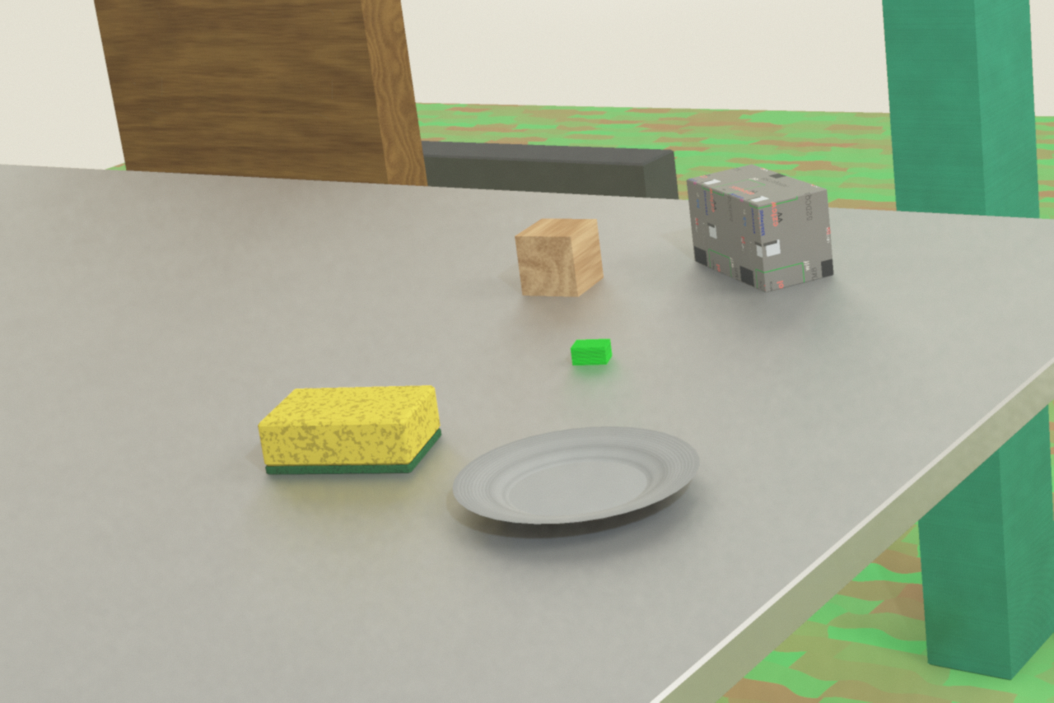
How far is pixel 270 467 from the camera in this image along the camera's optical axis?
137.2 centimetres

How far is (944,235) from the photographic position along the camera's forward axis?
1713 millimetres

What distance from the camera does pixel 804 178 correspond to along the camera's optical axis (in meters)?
5.717

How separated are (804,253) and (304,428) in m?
0.481

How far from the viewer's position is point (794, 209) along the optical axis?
1613 millimetres

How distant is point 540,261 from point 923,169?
1146 mm

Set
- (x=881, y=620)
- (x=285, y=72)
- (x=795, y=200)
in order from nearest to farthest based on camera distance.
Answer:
(x=795, y=200) → (x=285, y=72) → (x=881, y=620)

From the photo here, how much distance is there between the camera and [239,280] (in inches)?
73.14

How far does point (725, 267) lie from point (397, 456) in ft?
1.451

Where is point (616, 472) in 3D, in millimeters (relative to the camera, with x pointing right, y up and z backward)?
(57, -77, -1290)

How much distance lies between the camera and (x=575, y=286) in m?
1.673

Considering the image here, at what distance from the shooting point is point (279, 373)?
158.2cm

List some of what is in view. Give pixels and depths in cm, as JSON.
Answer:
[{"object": "cube", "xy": [559, 257], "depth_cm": 167.0}, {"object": "block", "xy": [591, 351], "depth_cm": 150.3}]

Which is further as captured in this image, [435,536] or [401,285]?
[401,285]

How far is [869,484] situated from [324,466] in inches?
14.52

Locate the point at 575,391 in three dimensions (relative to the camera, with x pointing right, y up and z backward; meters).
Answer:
(0.035, -0.029, -1.456)

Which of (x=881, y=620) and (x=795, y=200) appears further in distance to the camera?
(x=881, y=620)

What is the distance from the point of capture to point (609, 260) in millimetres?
1766
